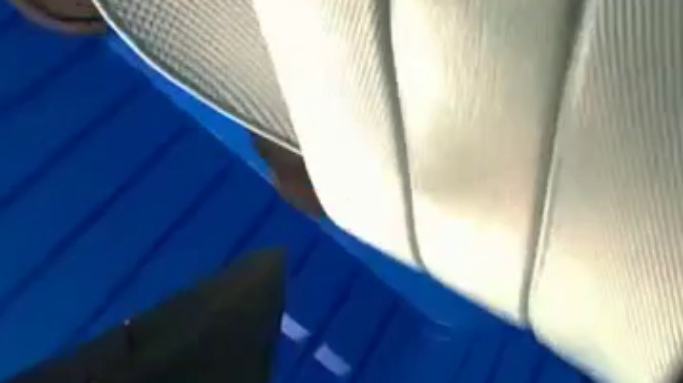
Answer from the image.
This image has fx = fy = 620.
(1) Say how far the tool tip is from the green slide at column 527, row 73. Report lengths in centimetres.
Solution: Approx. 4.6 cm.
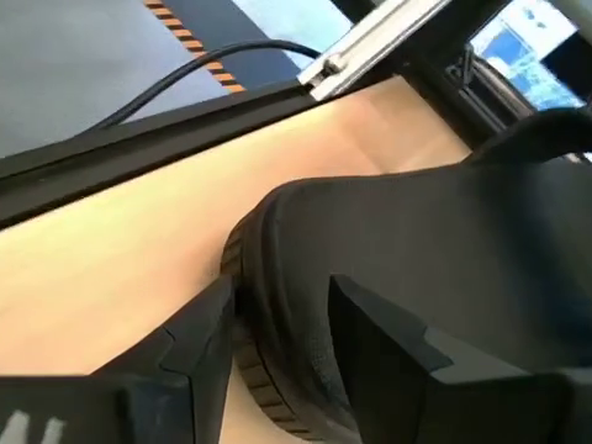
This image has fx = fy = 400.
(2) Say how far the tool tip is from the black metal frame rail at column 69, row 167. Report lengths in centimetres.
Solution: Approx. 8.4 cm.
